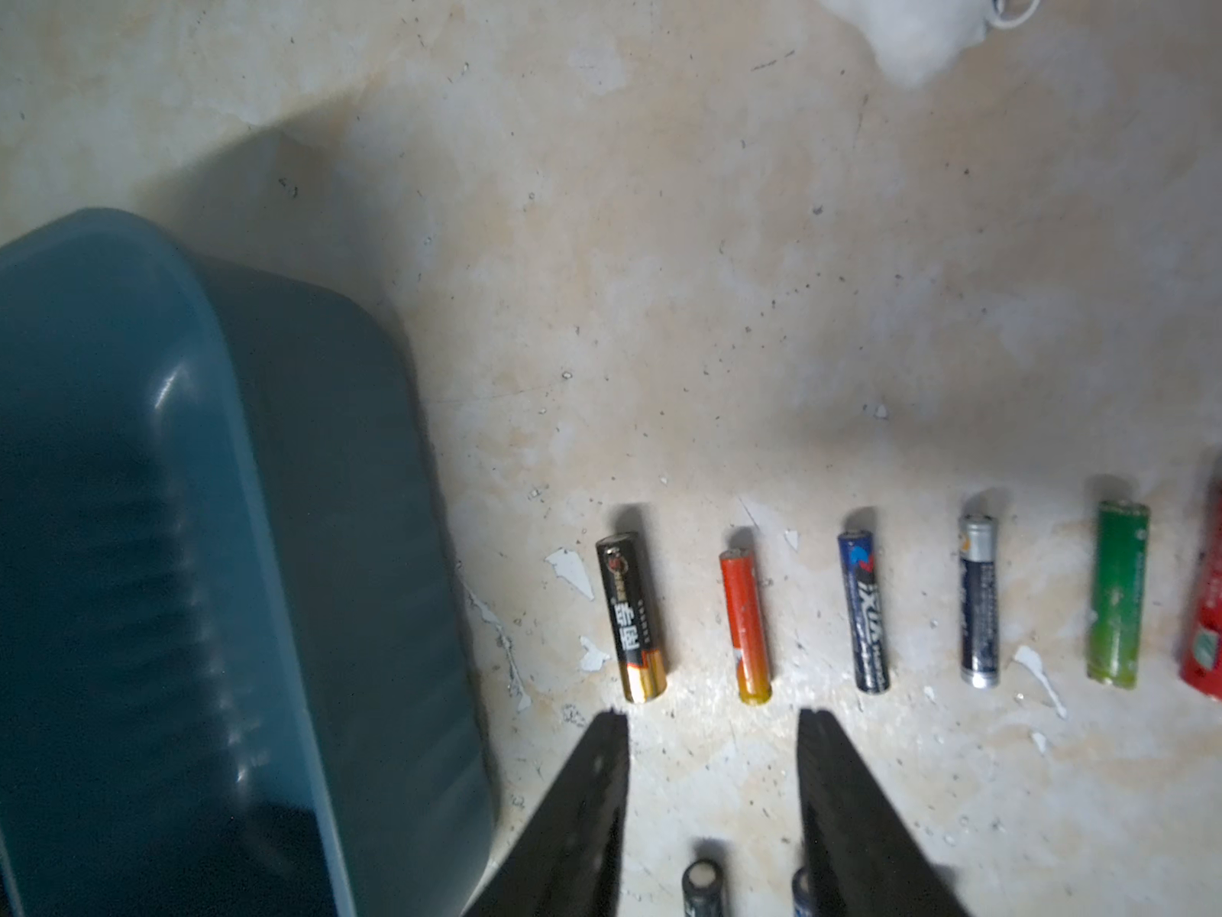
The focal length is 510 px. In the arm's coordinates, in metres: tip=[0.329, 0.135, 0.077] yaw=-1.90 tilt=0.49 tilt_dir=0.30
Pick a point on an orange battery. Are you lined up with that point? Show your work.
Orange battery: at (738, 565)
Where the gripper would land: (772, 609)
Offset right in the image ≈ -0.008 m
Offset up in the image ≈ 0.015 m
Image right, in the arm's axes = (cos(yaw), sin(yaw)) = (cos(-1.90), sin(-1.90)) = (-0.323, -0.946)
Image up, in the arm's axes = (-sin(yaw), cos(yaw)) = (0.946, -0.323)
Move = offset right · image right + offset up · image up = -0.008 · (-0.323, -0.946) + 0.015 · (0.946, -0.323) = (0.017, 0.003) m
Goal = tip + move = (0.329, 0.135) + (0.017, 0.003) = (0.346, 0.138) m
Length of the move = √(0.017² + 0.003²) = 0.017 m
Lined up (within 0.02 m)? 0.017 < 0.02, so yes
